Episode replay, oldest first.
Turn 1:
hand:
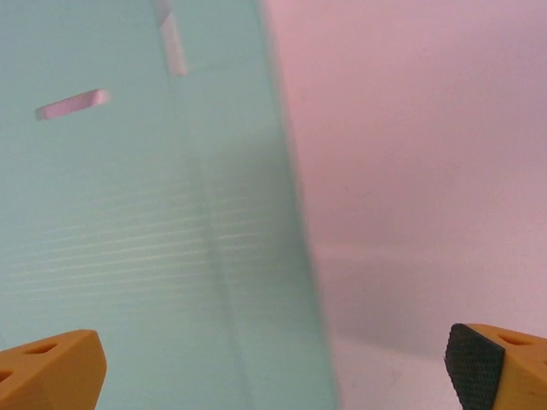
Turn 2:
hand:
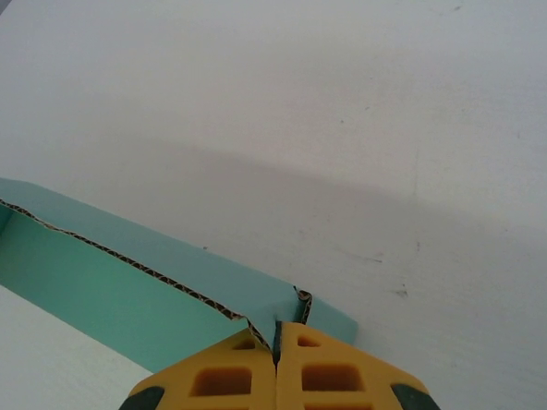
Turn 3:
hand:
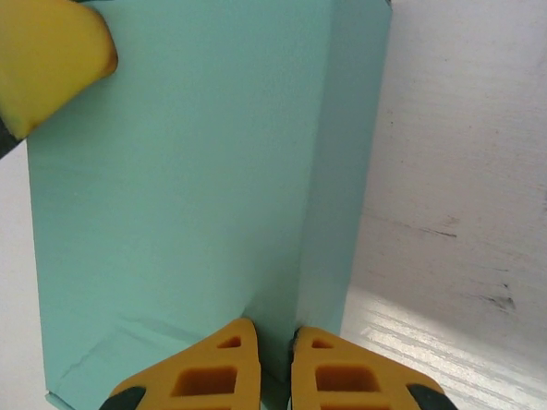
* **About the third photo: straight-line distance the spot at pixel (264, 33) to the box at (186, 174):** 1.4 inches.
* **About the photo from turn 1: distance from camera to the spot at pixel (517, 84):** 8.8 inches.
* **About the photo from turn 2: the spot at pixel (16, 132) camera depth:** 14.1 inches.
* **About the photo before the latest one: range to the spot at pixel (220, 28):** 12.8 inches.
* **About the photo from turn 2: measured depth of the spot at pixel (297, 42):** 11.4 inches.
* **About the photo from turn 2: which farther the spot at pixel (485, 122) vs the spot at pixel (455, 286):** The spot at pixel (485, 122).
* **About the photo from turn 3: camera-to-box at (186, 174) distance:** 3.4 inches.
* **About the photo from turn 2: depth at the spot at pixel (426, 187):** 8.3 inches.
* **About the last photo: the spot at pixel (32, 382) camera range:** 9.1 inches.
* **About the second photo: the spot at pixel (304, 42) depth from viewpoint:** 11.3 inches.
